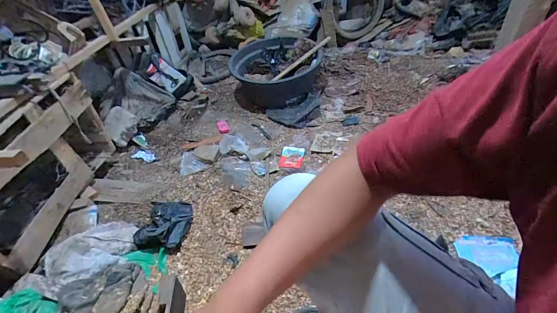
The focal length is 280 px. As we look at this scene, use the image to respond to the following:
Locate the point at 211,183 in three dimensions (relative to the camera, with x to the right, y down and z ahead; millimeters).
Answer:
(-270, 107, 1146)

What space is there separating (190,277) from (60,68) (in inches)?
35.59

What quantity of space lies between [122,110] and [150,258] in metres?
0.891

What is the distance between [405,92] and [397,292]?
1476 mm

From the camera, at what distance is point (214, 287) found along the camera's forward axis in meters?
0.785

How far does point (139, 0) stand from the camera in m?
1.765

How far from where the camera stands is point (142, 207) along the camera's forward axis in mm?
1113

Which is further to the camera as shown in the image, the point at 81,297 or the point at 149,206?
the point at 149,206

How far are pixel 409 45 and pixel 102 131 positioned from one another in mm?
2355

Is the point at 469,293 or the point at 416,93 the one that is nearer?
the point at 469,293

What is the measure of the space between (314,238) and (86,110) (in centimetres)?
116.5

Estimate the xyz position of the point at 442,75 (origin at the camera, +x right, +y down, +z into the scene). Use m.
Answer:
(0.988, -0.490, 1.719)

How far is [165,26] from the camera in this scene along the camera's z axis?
1916 mm

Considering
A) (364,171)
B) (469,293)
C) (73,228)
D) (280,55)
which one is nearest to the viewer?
(364,171)

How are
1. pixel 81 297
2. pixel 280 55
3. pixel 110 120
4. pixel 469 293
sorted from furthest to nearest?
pixel 280 55, pixel 110 120, pixel 81 297, pixel 469 293

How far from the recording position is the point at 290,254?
33.5 centimetres

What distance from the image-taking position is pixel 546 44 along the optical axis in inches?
7.33

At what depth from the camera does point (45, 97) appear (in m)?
0.942

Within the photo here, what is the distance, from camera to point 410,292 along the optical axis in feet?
1.227

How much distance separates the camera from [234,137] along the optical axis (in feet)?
4.422

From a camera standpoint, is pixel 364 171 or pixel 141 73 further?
pixel 141 73

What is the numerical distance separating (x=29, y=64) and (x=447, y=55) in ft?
7.645

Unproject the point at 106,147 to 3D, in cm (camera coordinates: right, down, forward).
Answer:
(-77.2, -4.3, 128.2)
